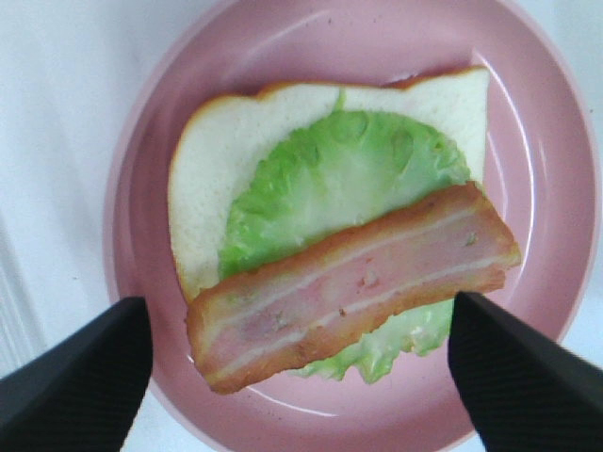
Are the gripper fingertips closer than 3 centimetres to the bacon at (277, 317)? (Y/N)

N

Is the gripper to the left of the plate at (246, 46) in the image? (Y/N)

N

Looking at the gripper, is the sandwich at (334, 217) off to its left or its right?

right

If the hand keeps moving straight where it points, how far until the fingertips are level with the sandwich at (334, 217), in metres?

0.064 metres

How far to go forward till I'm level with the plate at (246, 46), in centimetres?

8.4 centimetres

